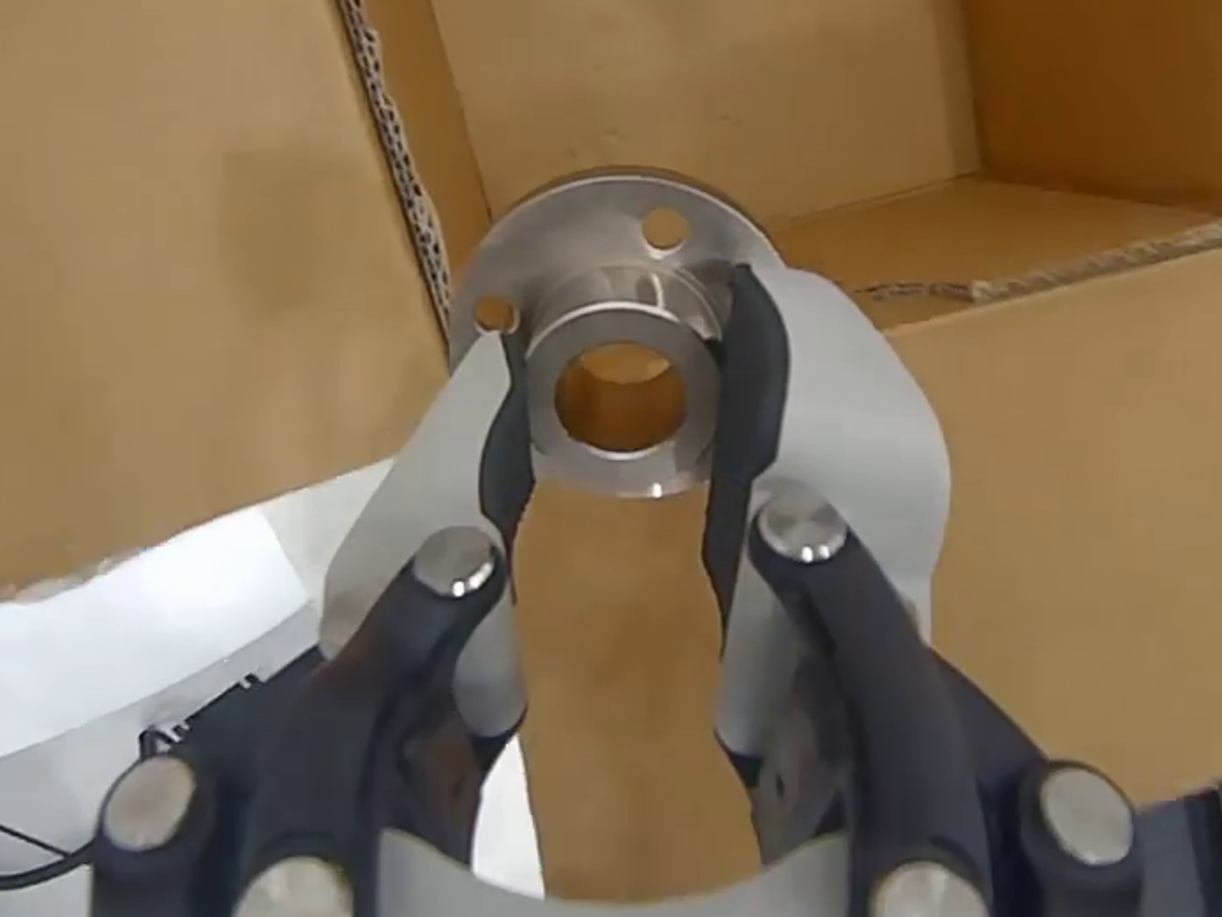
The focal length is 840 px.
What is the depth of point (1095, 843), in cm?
6.4
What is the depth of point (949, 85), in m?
0.364
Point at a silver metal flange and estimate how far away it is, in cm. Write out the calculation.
Pixel: (609, 270)
Endpoints: (550, 475), (653, 173)
Span in pixels = sqrt((653 - 550)**2 + (475 - 173)**2) = 319 px
Physical span ~ 5.1 cm
Distance = focal length * physical span / span in pixels = 840 * 5.1 / 319 = 13.4 cm
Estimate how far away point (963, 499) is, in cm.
19.9
